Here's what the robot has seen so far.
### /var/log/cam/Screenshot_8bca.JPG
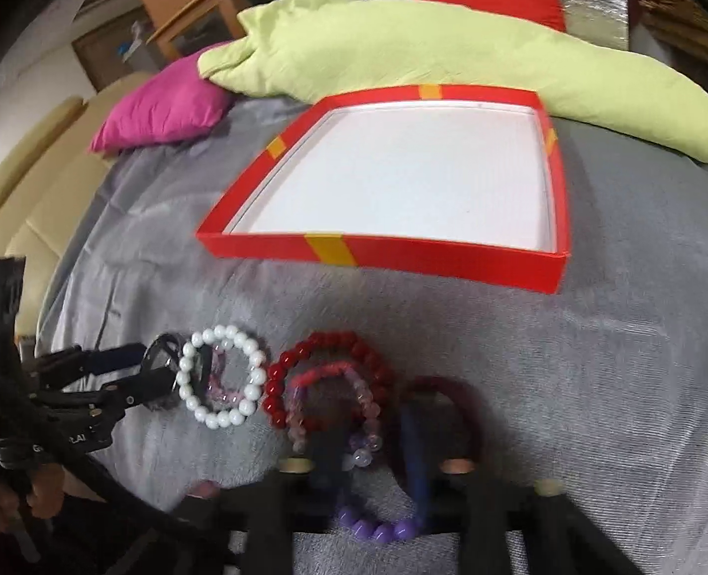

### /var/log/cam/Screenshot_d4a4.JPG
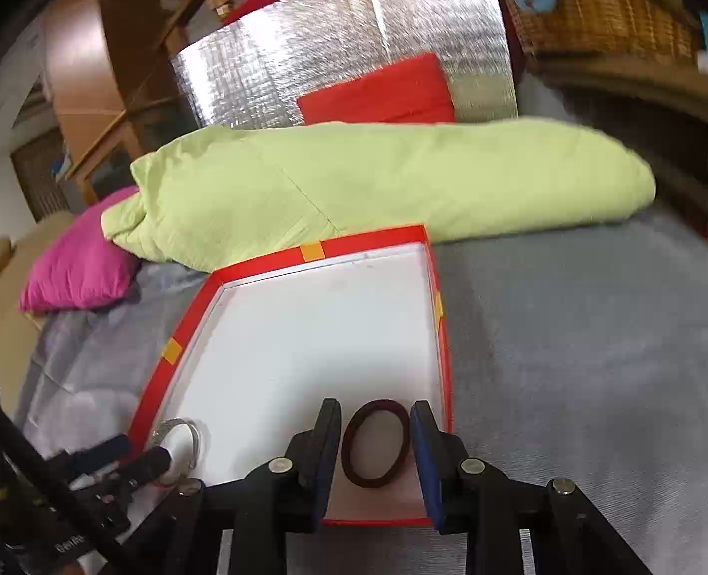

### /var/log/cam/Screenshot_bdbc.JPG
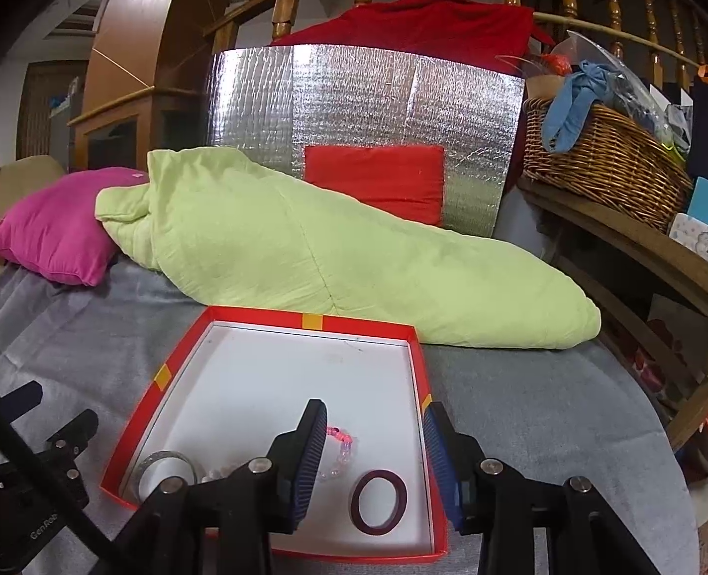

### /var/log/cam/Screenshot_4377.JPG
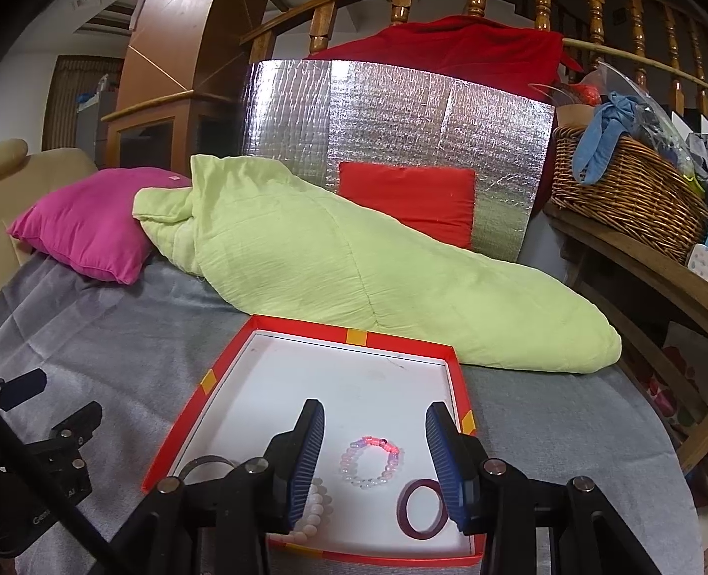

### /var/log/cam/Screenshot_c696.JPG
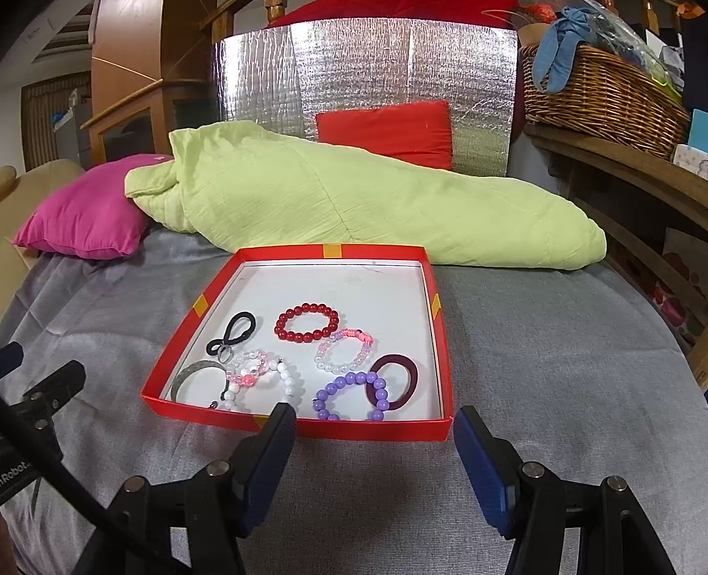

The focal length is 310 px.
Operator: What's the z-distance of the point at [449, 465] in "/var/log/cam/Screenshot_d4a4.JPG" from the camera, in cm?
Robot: It's roughly 7.2 cm from the lens.
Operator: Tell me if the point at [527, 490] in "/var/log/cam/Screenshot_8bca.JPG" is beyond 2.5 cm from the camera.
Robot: yes
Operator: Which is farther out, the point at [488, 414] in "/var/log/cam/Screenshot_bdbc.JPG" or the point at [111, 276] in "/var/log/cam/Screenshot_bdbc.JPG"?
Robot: I'd go with the point at [111, 276] in "/var/log/cam/Screenshot_bdbc.JPG".
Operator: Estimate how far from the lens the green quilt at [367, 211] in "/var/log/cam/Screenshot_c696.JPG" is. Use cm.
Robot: 43.5 cm or so.
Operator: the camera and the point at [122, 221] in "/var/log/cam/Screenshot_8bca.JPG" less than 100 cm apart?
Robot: yes
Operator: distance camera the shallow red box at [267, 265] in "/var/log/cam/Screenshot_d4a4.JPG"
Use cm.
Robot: Depth: 35.5 cm.
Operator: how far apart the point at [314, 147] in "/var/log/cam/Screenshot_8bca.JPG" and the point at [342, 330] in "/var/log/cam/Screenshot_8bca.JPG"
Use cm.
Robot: Around 24.0 cm.
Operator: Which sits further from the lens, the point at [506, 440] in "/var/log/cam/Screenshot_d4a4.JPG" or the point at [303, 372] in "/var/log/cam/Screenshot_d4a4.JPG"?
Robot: It would be the point at [303, 372] in "/var/log/cam/Screenshot_d4a4.JPG".
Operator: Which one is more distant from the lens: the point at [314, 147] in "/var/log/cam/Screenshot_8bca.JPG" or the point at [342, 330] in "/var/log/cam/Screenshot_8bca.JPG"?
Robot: The point at [314, 147] in "/var/log/cam/Screenshot_8bca.JPG" is further.
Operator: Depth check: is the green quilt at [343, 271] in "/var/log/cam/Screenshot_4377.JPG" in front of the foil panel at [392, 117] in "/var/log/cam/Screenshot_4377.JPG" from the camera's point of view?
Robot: yes
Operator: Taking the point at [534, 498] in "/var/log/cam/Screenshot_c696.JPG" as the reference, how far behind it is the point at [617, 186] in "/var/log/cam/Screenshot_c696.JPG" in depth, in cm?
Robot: Around 62.1 cm deeper.
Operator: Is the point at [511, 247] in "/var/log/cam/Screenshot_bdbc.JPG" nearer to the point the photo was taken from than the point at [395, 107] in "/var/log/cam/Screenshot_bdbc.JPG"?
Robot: yes
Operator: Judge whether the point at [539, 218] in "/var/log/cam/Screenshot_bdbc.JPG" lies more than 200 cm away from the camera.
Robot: no
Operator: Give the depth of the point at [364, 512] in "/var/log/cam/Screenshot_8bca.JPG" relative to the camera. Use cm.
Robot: I'd say 10.8 cm.
